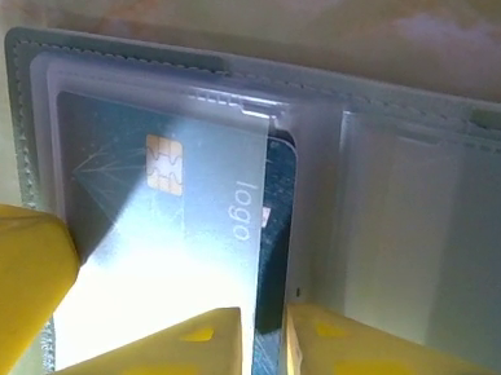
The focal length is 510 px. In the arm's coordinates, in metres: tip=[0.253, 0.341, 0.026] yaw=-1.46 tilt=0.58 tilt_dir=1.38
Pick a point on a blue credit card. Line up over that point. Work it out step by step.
Blue credit card: pixel (178, 202)
Spot straight below the gripper: (266, 328)
Offset right in the image ≈ -0.017 m
Offset up in the image ≈ 0.023 m
Image right, in the arm's axes = (cos(yaw), sin(yaw)) = (cos(-1.46), sin(-1.46)) = (0.111, -0.994)
Image up, in the arm's axes = (-sin(yaw), cos(yaw)) = (0.994, 0.111)
Move = offset right × image right + offset up × image up = -0.017 × (0.111, -0.994) + 0.023 × (0.994, 0.111) = (0.021, 0.019) m
Target = tip + move = (0.253, 0.341) + (0.021, 0.019) = (0.274, 0.360) m
Length of the move = √(0.021² + 0.019²) = 0.028 m
Lined up already (within 0.02 m)? 0.028 ≥ 0.02, so no
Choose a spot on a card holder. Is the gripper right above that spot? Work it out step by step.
Card holder: pixel (488, 232)
Spot straight below the gripper: (266, 328)
Offset right in the image ≈ 0.035 m
Offset up in the image ≈ 0.025 m
Image right, in the arm's axes = (cos(yaw), sin(yaw)) = (cos(-1.46), sin(-1.46)) = (0.111, -0.994)
Image up, in the arm's axes = (-sin(yaw), cos(yaw)) = (0.994, 0.111)
Move = offset right × image right + offset up × image up = 0.035 × (0.111, -0.994) + 0.025 × (0.994, 0.111) = (0.029, -0.032) m
Target = tip + move = (0.253, 0.341) + (0.029, -0.032) = (0.282, 0.309) m
Length of the move = √(0.029² + (-0.032)²) = 0.043 m
Lined up (within 0.02 m)? 0.043 ≥ 0.02, so no
